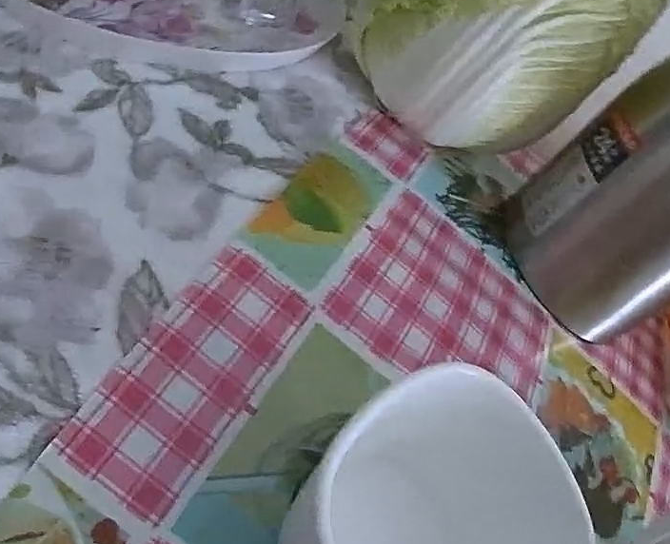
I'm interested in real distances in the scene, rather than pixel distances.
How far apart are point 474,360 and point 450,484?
84 mm

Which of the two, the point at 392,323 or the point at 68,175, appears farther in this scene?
the point at 392,323

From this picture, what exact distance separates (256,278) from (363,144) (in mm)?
139

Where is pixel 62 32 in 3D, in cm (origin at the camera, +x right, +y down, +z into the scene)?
(-15.0, -14.6, 29.2)

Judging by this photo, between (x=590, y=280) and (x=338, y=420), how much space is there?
19.7 cm

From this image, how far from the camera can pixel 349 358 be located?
259 millimetres

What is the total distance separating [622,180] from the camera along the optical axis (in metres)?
0.307

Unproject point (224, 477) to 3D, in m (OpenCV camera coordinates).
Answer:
(-0.040, 0.075, 0.201)

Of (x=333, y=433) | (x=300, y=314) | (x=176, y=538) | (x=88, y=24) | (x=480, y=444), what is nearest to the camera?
(x=176, y=538)

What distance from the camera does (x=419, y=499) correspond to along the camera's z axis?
227 mm

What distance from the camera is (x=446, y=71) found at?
32.0 cm

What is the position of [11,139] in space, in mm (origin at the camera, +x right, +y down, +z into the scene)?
(-147, -69, 240)

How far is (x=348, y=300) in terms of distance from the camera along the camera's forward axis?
0.905 feet

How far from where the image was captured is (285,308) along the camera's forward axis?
256 millimetres

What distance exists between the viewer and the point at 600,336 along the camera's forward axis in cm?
36.3

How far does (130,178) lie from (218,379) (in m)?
0.106

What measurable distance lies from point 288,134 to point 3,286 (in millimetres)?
183

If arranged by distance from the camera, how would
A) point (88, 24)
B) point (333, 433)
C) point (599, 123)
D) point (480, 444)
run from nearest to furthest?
point (480, 444), point (333, 433), point (88, 24), point (599, 123)

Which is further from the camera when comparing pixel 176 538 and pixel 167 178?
pixel 167 178

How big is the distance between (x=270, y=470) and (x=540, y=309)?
222 mm

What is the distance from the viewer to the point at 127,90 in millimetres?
292

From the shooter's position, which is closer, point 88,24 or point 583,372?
point 88,24

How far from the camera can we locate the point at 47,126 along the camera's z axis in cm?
25.3
